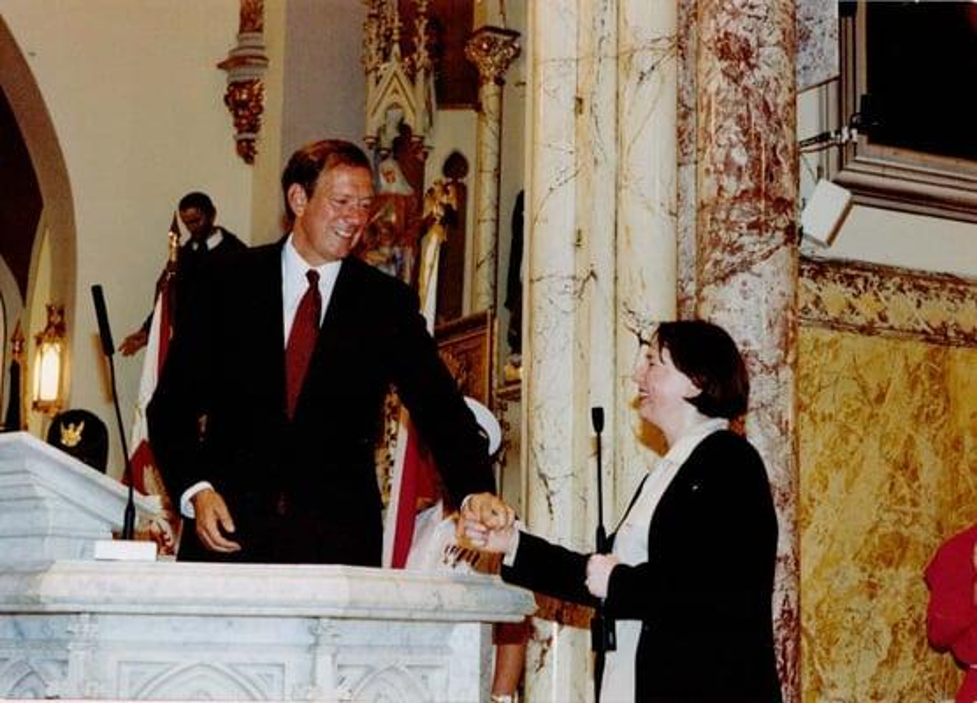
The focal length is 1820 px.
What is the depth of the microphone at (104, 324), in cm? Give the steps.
Edges: (95, 284), (109, 357)
Real size across the view: about 16.9 cm
Size in the image = sqrt((109 - 95)^2 + (357 - 284)^2) = 74 px
Distance from the camera = focal length * real size / size in the image = 1820 * 16.9 / 74 = 415.6 cm
